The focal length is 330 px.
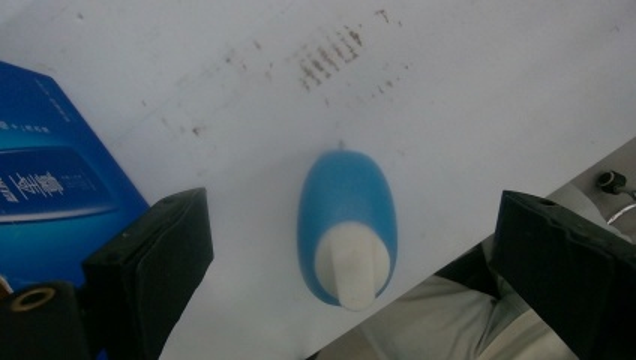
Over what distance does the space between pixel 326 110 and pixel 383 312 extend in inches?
11.69

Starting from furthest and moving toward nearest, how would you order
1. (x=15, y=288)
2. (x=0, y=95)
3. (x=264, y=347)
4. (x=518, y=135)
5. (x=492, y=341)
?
(x=492, y=341) > (x=264, y=347) > (x=518, y=135) > (x=0, y=95) > (x=15, y=288)

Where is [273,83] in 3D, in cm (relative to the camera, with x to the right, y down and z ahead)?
(-4.3, -9.5, 31.7)

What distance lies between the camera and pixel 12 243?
0.603ft

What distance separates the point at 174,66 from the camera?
0.316 meters

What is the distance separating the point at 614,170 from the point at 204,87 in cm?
112.1

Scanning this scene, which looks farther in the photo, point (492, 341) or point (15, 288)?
point (492, 341)

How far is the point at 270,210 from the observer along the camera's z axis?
12.91 inches

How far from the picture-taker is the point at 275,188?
32.6 cm

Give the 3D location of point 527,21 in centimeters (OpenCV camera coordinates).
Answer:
(20.1, -15.3, 31.1)

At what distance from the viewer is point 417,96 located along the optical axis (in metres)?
0.317

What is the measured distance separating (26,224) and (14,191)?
2.5 cm

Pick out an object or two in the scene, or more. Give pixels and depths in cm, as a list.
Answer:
- bottle (345,225): 14.7 cm

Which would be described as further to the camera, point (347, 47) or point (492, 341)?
point (492, 341)

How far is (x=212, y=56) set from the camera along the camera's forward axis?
0.315 metres

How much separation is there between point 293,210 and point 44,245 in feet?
0.635

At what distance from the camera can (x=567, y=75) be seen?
1.032ft

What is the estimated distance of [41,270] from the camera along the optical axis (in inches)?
7.43
